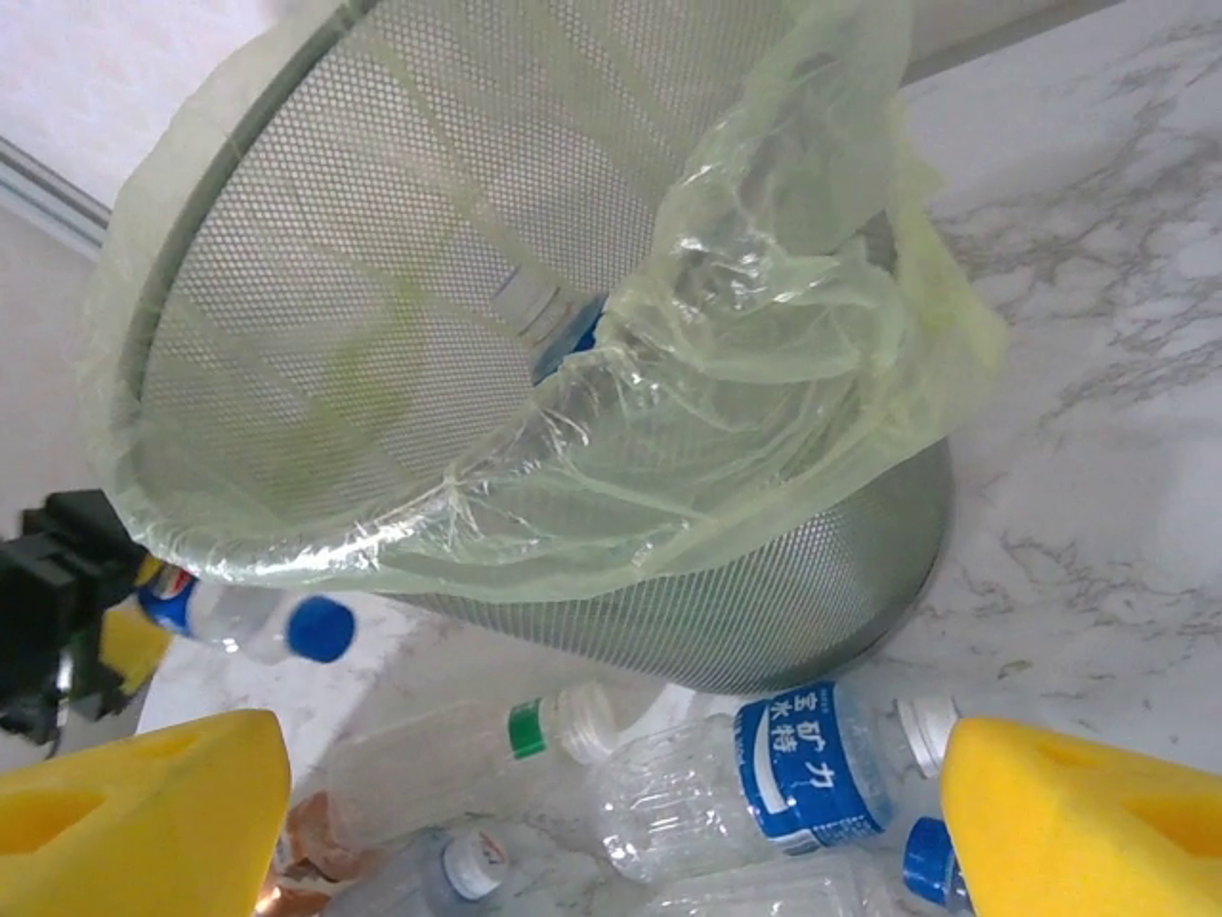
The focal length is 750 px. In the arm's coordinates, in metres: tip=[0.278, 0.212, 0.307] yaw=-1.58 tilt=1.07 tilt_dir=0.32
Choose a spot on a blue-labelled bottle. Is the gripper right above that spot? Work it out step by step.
Blue-labelled bottle: at (793, 765)
Where the gripper would land: (982, 872)
Offset right in the picture ≈ -0.053 m
Offset up in the picture ≈ 0.037 m
Picture right, in the arm's axes = (cos(yaw), sin(yaw)) = (cos(-1.58), sin(-1.58)) = (-0.009, -1.000)
Picture up, in the arm's axes = (-sin(yaw), cos(yaw)) = (1.000, -0.009)
Move = offset right · picture right + offset up · picture up = -0.053 · (-0.009, -1.000) + 0.037 · (1.000, -0.009) = (0.037, 0.053) m
Goal = tip + move = (0.278, 0.212) + (0.037, 0.053) = (0.315, 0.265) m
Length of the move = √(0.037² + 0.053²) = 0.065 m
Lined up (within 0.02 m)? 0.065 ≥ 0.02, so no
